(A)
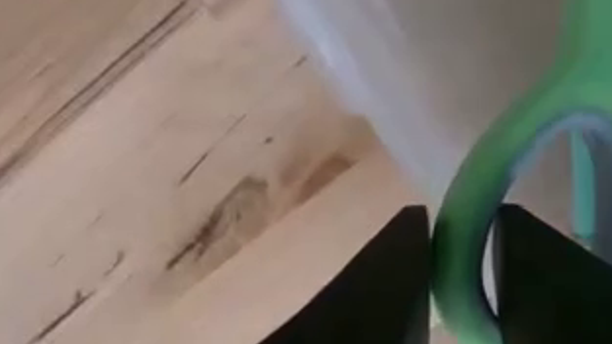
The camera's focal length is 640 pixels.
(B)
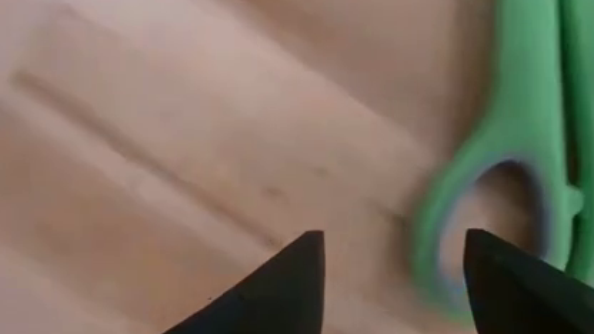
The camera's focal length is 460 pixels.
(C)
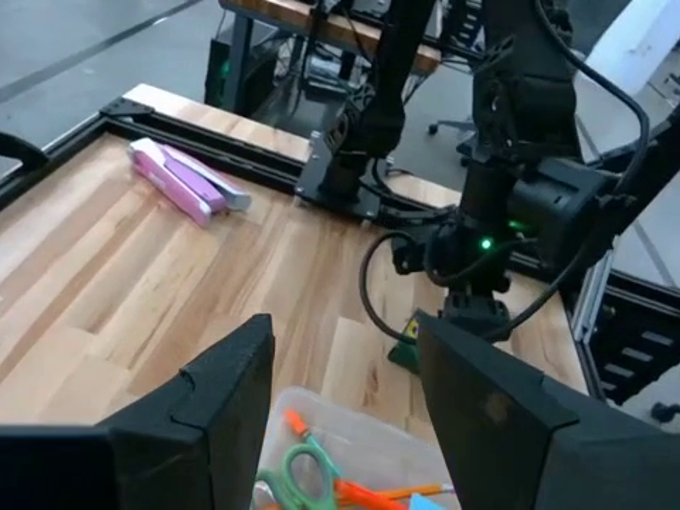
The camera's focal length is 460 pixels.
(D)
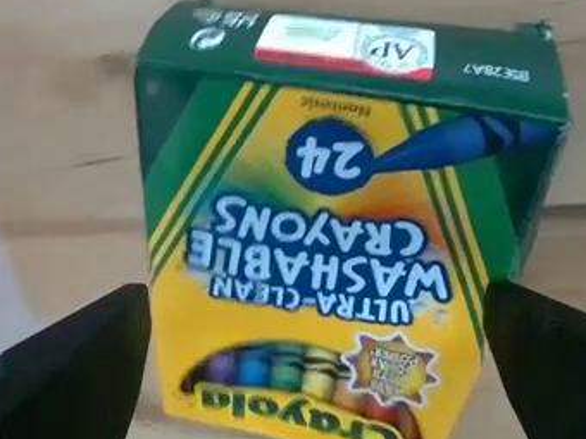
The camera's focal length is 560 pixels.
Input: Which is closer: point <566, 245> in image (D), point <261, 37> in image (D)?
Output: point <261, 37> in image (D)
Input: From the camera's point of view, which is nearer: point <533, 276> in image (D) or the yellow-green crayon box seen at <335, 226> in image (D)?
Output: the yellow-green crayon box seen at <335, 226> in image (D)
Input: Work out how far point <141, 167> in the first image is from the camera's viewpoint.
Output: 15.1 cm
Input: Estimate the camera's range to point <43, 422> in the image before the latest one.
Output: 35.9 cm
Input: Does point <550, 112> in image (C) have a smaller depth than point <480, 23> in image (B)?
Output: no
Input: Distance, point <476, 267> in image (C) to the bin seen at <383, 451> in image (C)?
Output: 19.5 cm
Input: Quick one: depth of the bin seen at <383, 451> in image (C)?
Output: 42.9 cm
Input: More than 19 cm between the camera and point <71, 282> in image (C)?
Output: yes
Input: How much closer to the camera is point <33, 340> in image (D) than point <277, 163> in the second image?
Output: 4.1 cm
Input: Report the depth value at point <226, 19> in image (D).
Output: 10.0 cm
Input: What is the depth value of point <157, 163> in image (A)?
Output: 15.0 cm
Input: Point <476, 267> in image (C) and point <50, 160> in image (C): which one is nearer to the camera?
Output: point <476, 267> in image (C)
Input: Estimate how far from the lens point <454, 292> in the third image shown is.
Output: 46.6 cm
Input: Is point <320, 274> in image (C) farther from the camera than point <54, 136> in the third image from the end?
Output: yes
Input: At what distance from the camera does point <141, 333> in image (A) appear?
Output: 16.0 cm
